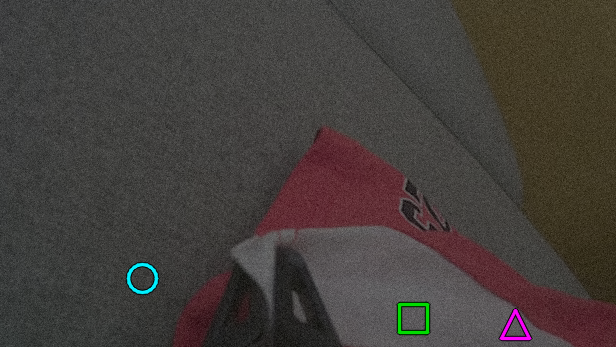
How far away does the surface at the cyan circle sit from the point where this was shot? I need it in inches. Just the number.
4.3
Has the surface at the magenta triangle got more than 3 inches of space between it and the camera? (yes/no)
Yes.
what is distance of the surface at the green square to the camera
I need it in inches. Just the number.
5.0
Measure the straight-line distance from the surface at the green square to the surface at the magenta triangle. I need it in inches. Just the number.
1.7
